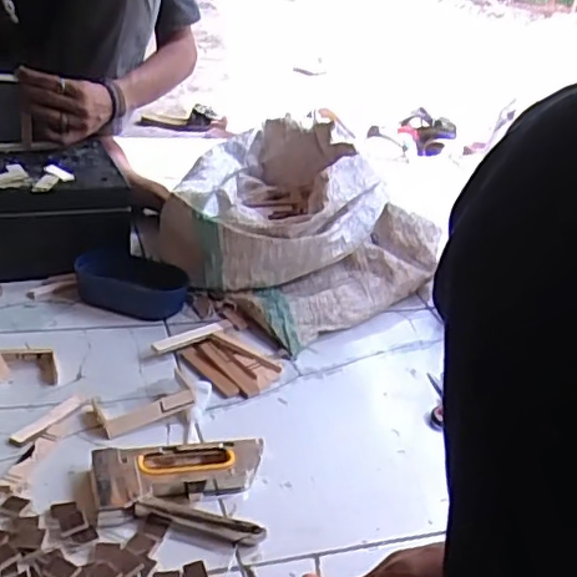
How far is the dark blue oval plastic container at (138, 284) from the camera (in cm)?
95.4
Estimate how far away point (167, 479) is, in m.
0.674
